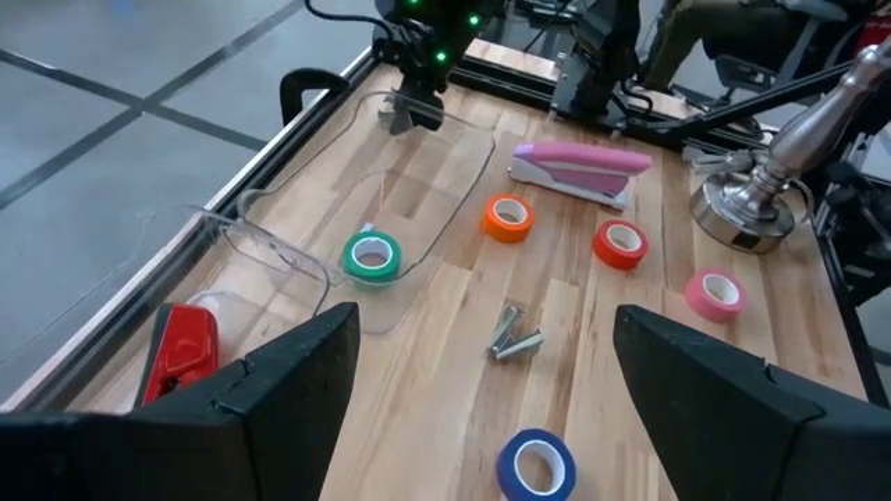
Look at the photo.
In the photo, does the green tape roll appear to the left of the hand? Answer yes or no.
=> Yes
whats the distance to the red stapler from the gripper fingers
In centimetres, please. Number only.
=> 34.1
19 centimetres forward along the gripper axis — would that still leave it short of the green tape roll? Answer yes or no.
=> Yes
